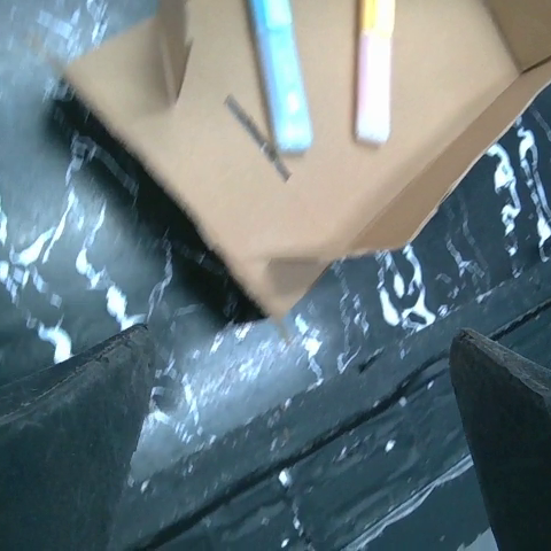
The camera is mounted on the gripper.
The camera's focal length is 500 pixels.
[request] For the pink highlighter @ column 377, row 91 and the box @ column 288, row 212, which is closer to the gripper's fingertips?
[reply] The box
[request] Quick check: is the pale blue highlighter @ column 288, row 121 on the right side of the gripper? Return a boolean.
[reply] False
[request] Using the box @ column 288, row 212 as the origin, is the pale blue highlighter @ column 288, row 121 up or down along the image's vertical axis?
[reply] Up
